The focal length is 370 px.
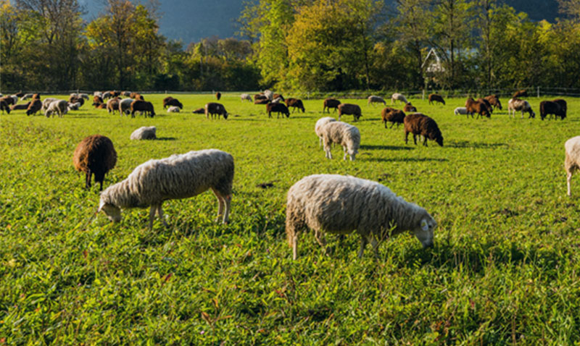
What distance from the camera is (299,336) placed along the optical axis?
3.30 metres

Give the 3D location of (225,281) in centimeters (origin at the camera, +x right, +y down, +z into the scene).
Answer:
(-69, 117, 398)

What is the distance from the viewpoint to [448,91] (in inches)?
1612

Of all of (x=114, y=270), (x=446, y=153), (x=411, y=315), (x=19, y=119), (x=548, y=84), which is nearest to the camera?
(x=411, y=315)

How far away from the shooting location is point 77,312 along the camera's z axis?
3.48m

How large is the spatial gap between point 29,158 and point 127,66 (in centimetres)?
6134

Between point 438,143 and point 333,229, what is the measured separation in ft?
39.6

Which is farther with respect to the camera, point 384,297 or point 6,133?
point 6,133

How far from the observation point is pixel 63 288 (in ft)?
12.9

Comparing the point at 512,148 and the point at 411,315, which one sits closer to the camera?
the point at 411,315

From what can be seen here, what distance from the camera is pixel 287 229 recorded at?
5.20 metres

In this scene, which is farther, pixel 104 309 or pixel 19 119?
pixel 19 119

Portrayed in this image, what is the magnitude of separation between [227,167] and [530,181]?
788 cm

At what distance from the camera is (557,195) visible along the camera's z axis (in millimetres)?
8281

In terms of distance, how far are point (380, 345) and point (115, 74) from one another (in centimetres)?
7238

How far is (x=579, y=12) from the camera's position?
46031mm

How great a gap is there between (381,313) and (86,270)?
3.32 metres

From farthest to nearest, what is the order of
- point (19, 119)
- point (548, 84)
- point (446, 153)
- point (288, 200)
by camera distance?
point (548, 84)
point (19, 119)
point (446, 153)
point (288, 200)

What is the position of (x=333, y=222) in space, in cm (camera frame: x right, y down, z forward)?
(57, 65, 486)

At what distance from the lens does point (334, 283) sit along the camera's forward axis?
4.07 metres

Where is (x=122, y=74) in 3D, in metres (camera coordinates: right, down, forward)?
(-28.16, -16.60, 62.38)

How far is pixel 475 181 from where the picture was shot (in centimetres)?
971

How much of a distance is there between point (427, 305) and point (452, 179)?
6.85 metres
